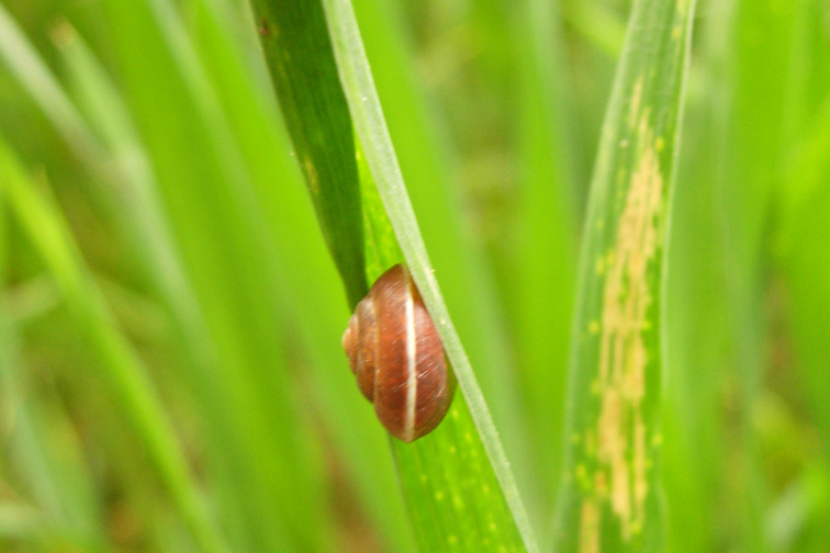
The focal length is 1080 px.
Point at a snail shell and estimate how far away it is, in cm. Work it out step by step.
Position in the image: (400, 358)
Opposite edges: (380, 277), (417, 437)
Size in pixels = √((417 − 380)² + (437 − 277)²) = 164 px
True size ≈ 1.2 cm
Depth = focal length × true size ÷ size in pixels = 1080 × 1.2 ÷ 164 = 7.9 cm
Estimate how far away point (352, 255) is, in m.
0.079
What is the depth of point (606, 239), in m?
0.095
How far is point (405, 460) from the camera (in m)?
0.087
